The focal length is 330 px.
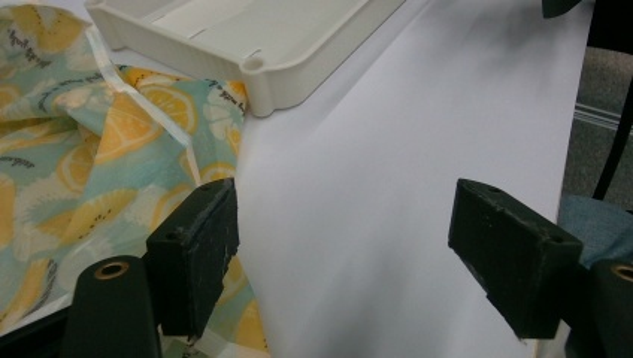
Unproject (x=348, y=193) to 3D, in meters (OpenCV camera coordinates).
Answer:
(0.018, 0.008, 0.183)

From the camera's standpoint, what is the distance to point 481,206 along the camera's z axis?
8.6cm

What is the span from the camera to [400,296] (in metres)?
0.149

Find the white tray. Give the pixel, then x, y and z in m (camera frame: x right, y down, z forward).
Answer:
[257,70], at (-0.035, -0.064, 0.191)

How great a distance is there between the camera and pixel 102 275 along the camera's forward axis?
6.4 centimetres

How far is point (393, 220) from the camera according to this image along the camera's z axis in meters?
0.173

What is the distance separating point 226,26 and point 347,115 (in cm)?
15.8

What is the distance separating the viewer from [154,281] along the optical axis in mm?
68

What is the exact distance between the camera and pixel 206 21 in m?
0.299

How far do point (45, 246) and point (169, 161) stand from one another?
0.172 ft

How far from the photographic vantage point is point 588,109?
133.1 cm

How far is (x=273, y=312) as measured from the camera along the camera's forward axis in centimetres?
14.6

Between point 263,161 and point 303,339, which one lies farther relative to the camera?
point 263,161

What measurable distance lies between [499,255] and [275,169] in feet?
0.449

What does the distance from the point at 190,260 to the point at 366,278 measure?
105mm

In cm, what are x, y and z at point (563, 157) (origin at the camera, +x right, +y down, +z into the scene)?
(14.9, -1.3, 19.4)

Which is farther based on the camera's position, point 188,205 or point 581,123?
point 581,123

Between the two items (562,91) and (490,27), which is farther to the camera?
(490,27)
